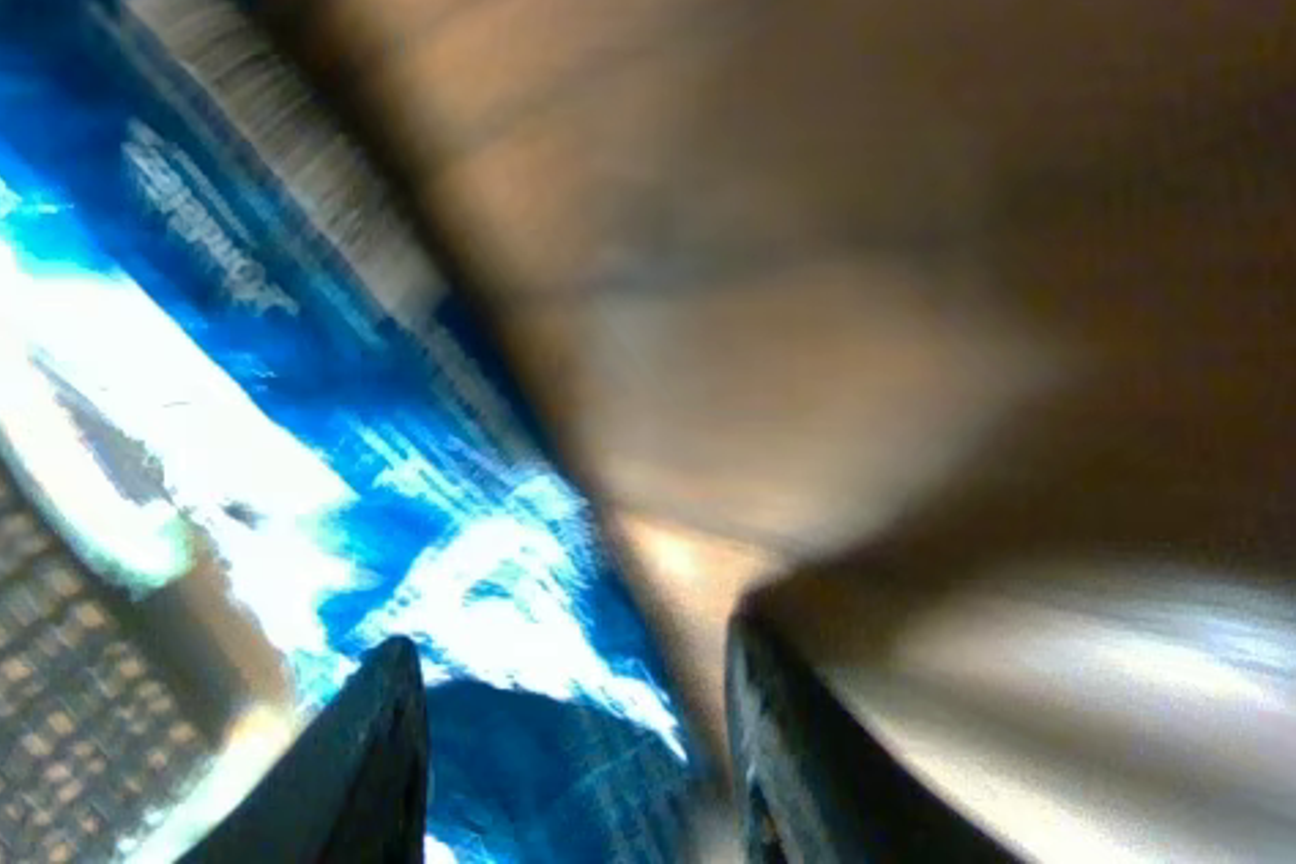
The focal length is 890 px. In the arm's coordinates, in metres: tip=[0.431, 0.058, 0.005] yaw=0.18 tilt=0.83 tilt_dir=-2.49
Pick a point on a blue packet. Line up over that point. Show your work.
Blue packet: pixel (116, 154)
Where the gripper would land: (656, 589)
Offset right in the picture ~ -0.054 m
Offset up in the picture ~ 0.045 m
Picture right, in the arm's axes = (cos(yaw), sin(yaw)) = (cos(0.18), sin(0.18)) = (0.984, 0.179)
Picture up, in the arm's axes = (-sin(yaw), cos(yaw)) = (-0.179, 0.984)
Move = offset right * picture right + offset up * picture up = -0.054 * (0.984, 0.179) + 0.045 * (-0.179, 0.984) = (-0.061, 0.035) m
New position = tip + move = (0.431, 0.058) + (-0.061, 0.035) = (0.370, 0.093) m
Distance to move = sqrt((-0.061)**2 + 0.035**2) = 0.070 m
Lined up to begin with (within 0.02 m)? 0.070 >= 0.02, so no
